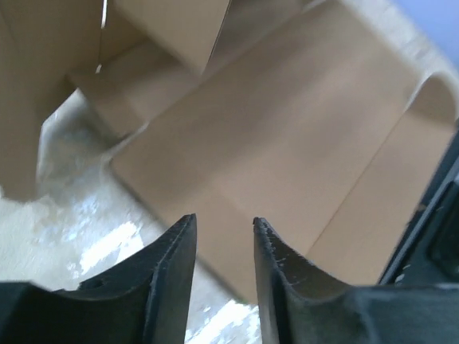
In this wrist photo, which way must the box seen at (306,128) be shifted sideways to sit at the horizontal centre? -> left
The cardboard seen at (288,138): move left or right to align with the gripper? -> left
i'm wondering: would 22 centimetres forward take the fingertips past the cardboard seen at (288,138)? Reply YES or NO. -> YES
